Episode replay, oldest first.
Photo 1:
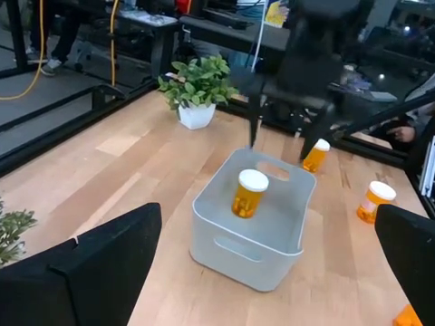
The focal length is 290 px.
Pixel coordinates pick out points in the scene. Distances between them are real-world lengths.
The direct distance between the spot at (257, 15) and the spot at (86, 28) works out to 2.27 meters.
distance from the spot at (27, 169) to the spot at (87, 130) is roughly 0.15 meters
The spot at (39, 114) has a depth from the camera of 2.18 meters.
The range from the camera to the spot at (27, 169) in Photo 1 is 0.45 meters.
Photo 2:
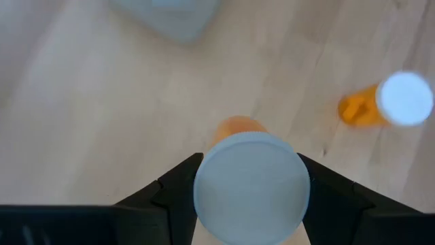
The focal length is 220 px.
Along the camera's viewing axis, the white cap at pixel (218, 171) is 0.08 meters out.
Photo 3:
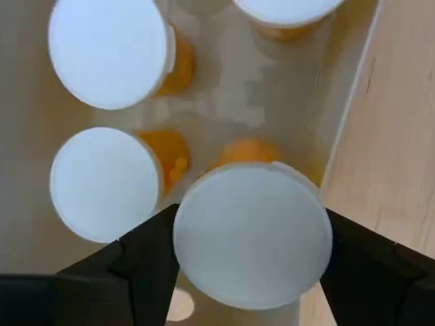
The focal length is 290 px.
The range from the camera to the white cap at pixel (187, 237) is 0.08 meters.
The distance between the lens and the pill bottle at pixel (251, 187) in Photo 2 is 0.08 meters.
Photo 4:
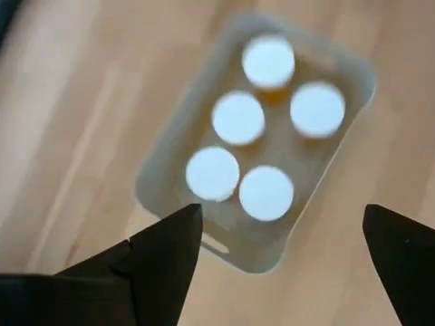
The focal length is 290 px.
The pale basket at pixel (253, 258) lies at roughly 0.30 meters from the camera.
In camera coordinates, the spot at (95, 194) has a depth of 0.34 meters.
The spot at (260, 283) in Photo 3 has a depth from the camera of 0.08 meters.
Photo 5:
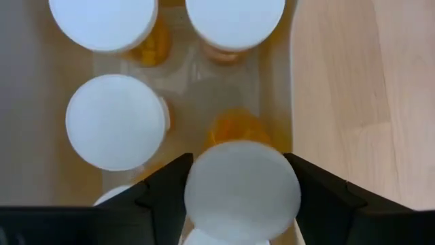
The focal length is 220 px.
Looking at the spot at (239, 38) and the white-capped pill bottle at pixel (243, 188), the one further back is the spot at (239, 38).
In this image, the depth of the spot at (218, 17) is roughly 0.10 meters.
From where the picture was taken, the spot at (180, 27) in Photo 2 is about 0.24 meters away.
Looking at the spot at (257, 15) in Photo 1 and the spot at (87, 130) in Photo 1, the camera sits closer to the spot at (87, 130) in Photo 1.
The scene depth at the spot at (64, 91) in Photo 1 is 2.56 meters.
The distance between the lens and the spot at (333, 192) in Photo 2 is 0.07 meters.
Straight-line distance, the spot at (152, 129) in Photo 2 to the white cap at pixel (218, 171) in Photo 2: 0.16 meters.
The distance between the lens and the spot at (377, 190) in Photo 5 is 0.18 meters.
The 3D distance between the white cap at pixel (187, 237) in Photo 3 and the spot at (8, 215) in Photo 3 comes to 0.19 meters.
